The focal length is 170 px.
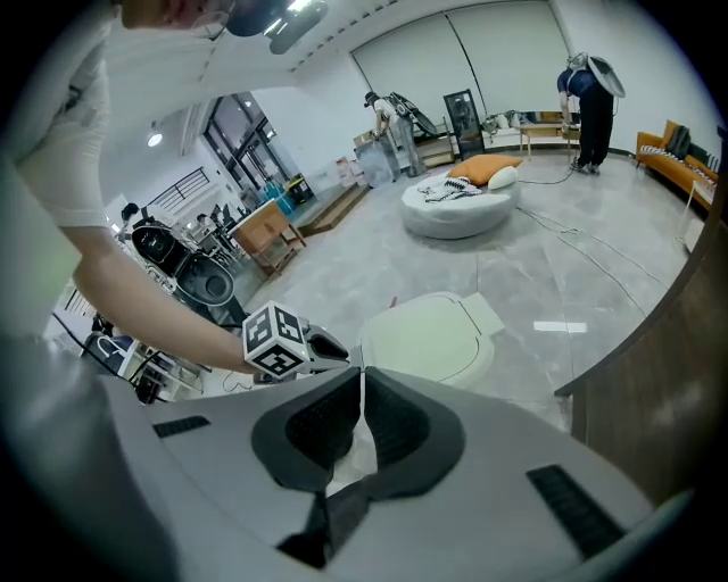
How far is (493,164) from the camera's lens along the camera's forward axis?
0.874 metres

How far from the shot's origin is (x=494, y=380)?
499mm

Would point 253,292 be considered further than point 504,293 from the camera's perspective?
Yes

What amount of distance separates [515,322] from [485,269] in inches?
13.40

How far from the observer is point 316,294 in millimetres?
1349

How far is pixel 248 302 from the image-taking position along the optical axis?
1928 mm

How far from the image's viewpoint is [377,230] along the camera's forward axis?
5.440 feet

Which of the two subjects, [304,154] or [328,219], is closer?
[328,219]

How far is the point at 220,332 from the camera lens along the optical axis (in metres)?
0.221

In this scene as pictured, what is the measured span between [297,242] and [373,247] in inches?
50.40

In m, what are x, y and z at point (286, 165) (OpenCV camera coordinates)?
(-2.302, -3.504, 4.097)

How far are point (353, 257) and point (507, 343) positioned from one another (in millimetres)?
1255

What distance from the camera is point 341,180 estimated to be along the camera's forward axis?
3.210 metres

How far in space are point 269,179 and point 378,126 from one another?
13.723ft

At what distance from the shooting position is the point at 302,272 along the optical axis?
1.766 metres

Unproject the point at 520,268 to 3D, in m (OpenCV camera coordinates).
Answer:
(0.804, -0.094, 0.720)

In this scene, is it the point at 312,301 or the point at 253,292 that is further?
the point at 253,292

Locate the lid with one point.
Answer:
(428, 335)
